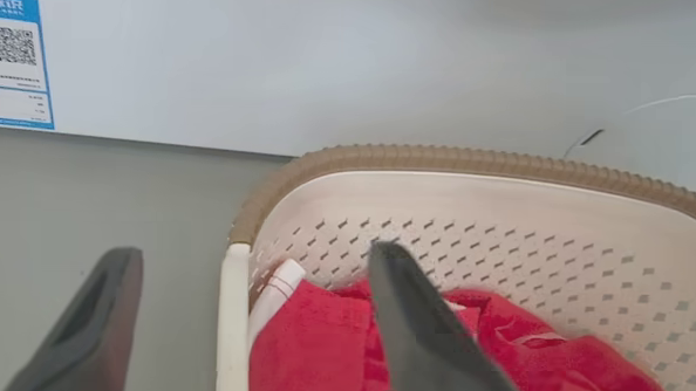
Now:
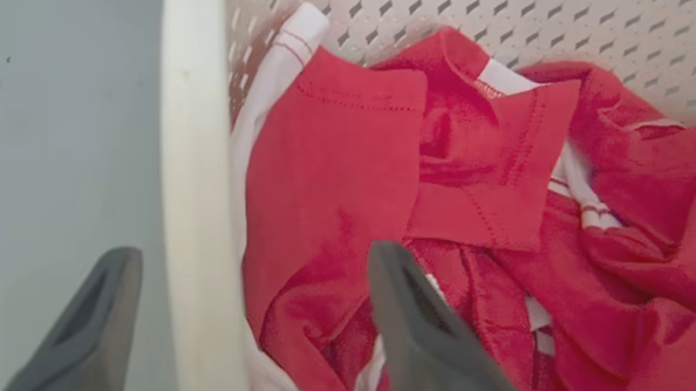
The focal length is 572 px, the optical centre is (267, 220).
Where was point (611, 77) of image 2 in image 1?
[507, 302]
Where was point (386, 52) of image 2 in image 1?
[345, 279]
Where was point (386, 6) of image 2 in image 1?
[344, 254]
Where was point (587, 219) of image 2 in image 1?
out of view
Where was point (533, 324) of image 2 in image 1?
out of view
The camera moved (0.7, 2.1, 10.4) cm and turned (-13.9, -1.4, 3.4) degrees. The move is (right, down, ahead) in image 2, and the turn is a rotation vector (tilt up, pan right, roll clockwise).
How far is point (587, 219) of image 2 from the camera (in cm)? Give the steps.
Match in image 1: out of view, so can't triangulate
Depth ≈ 21.3 cm
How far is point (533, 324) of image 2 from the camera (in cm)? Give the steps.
Match in image 1: out of view, so can't triangulate
Depth ≈ 19.9 cm
